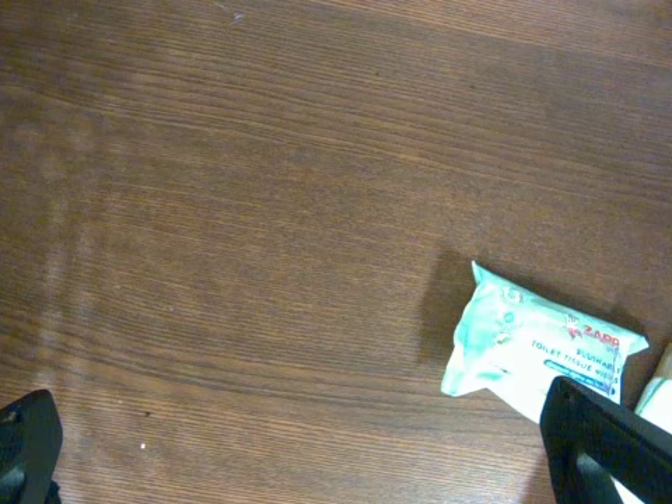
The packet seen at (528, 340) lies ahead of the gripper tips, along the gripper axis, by 14.5 cm.
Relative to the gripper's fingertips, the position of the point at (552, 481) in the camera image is lower.
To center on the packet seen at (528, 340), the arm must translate right.
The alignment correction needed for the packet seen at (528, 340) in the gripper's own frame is 13.9 cm to the right and 9.1 cm down.
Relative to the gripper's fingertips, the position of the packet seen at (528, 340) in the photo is higher.
